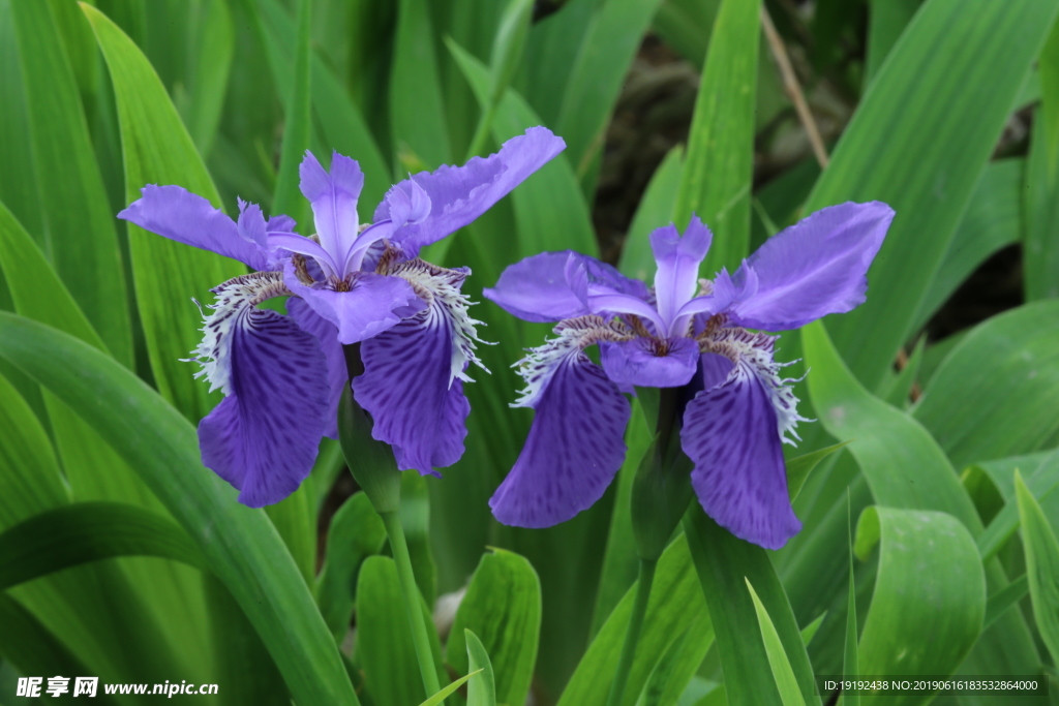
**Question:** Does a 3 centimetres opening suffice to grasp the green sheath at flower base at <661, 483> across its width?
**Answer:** yes

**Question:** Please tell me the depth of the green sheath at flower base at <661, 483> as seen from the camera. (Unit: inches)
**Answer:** It's 11.8 inches away.

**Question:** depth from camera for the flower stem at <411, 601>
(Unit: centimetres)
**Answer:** It's 30.2 centimetres away.

